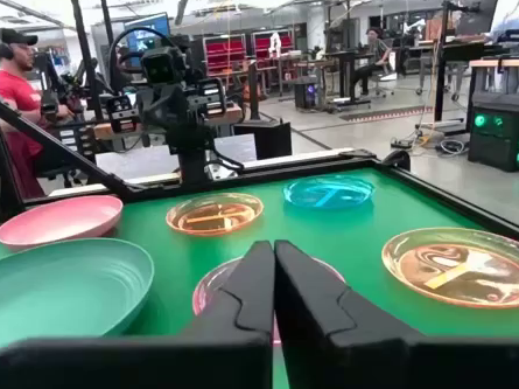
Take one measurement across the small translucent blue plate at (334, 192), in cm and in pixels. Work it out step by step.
Real size: about 15.2 cm
Edges: (283, 192), (372, 192)
Apparent size = 372 - 283 = 89 px
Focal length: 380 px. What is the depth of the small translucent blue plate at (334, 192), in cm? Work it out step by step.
Distance from the camera = focal length * real size / apparent size = 380 * 15.2 / 89 = 64.9 cm
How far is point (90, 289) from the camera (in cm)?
46.9
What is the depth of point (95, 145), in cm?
209.1
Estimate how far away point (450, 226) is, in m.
0.520
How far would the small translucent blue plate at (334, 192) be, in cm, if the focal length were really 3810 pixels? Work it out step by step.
Distance from the camera = focal length * real size / apparent size = 3810 * 15.2 / 89 = 650.7 cm
